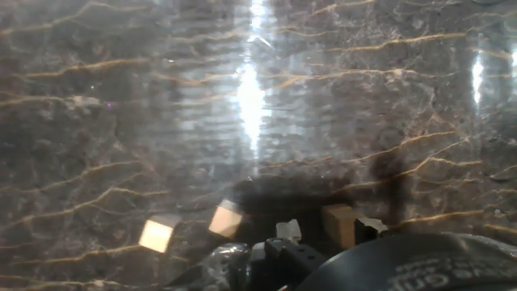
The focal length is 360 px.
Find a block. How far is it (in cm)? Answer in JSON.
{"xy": [160, 225], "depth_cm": 27.5}
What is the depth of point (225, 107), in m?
0.29
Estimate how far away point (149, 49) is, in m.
0.29
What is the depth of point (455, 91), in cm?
30.1
